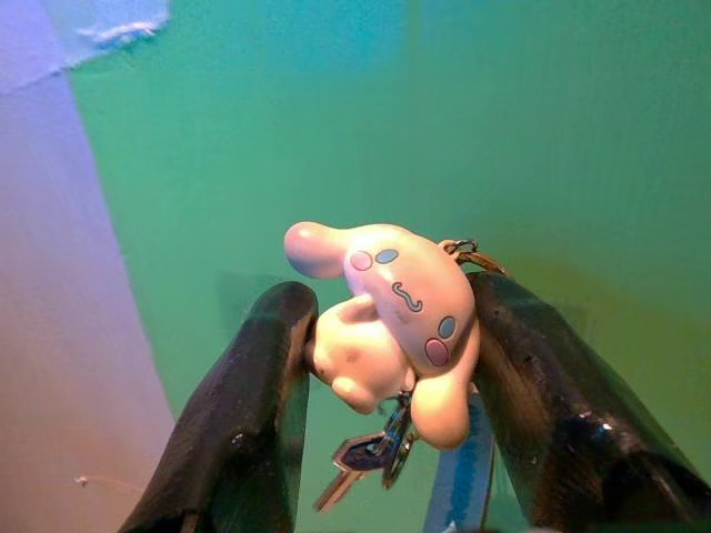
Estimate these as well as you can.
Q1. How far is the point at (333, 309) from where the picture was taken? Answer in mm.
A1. 90 mm

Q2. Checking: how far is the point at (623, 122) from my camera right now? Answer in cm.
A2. 11.0 cm

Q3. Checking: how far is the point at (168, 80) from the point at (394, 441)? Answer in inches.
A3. 6.4 in

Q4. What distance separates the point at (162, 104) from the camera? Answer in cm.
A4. 18.8 cm

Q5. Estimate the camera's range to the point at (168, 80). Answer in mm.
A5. 182 mm

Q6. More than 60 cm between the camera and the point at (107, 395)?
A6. no

